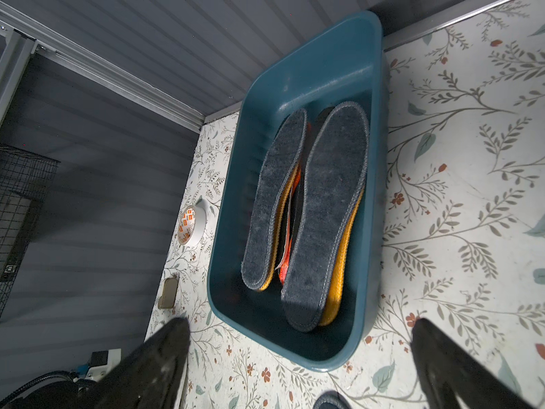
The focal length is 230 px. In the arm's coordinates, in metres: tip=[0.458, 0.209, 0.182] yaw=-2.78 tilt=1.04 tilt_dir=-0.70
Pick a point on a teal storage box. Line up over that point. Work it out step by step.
Teal storage box: at (304, 70)
Where the gripper would land: (417, 316)
Offset right in the picture ≈ -0.089 m
Offset up in the picture ≈ 0.307 m
Picture right, in the arm's axes = (cos(yaw), sin(yaw)) = (cos(-2.78), sin(-2.78)) = (-0.935, -0.354)
Picture up, in the arm's axes = (-sin(yaw), cos(yaw)) = (0.354, -0.935)
Move = offset right × picture right + offset up × picture up = -0.089 × (-0.935, -0.354) + 0.307 × (0.354, -0.935) = (0.192, -0.256) m
Target = tip + move = (0.458, 0.209) + (0.192, -0.256) = (0.650, -0.047) m
Length of the move = √(0.192² + (-0.256)²) = 0.320 m
Lined up before moving (within 0.02 m)? 0.320 ≥ 0.02, so no
